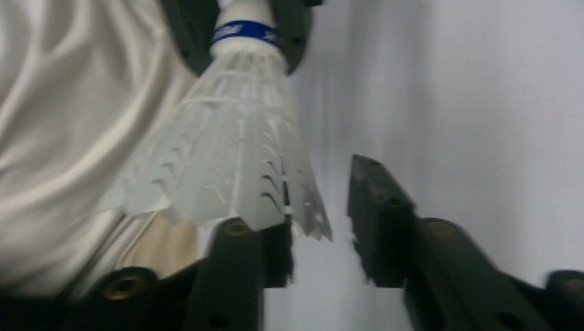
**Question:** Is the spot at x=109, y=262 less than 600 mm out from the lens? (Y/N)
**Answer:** Y.

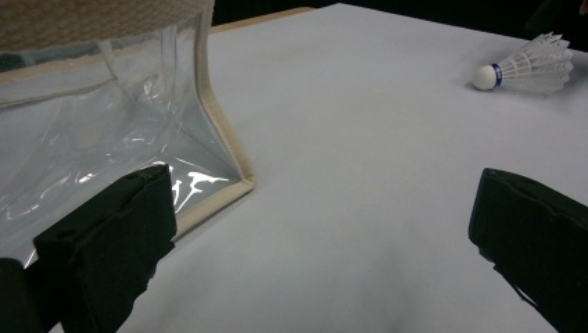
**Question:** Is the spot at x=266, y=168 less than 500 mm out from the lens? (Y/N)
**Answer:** Y.

